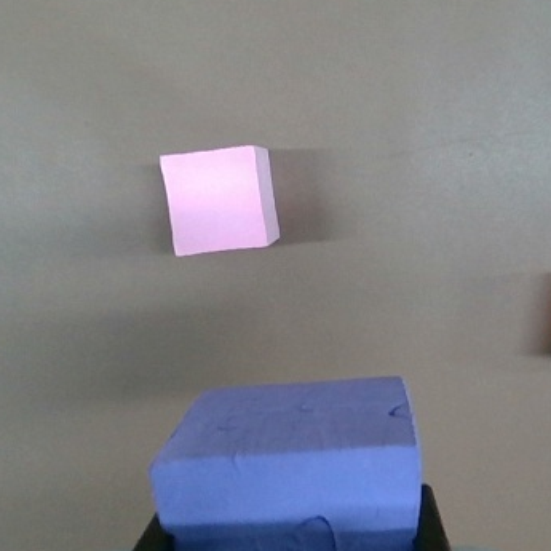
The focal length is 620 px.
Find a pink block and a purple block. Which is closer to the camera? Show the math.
Pink block: at (221, 200), depth ≈ 37.7 cm
Purple block: at (289, 475), depth ≈ 12.4 cm
Compare the depths: 12.4 < 37.7
Closer to the camera: purple block
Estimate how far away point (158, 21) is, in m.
0.422
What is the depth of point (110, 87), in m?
0.430
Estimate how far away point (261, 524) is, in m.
0.127
